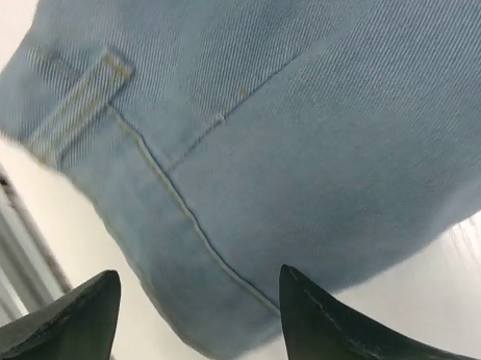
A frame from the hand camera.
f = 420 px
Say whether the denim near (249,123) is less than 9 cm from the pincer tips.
Yep.
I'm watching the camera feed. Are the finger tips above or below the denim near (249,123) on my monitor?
Below.
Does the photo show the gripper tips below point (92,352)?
Nope.
